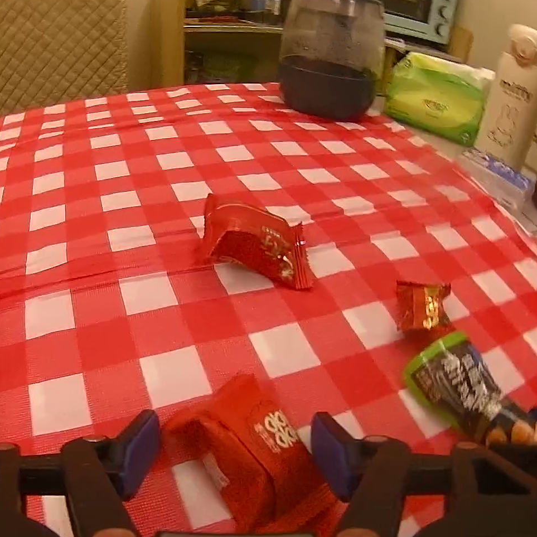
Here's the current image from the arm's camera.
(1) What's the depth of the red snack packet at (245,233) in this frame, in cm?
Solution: The depth is 21.4 centimetres.
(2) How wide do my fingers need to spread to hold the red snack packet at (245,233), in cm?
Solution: I'd say 3.3 centimetres.
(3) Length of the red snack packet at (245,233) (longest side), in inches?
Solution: It comes to about 2.5 inches.
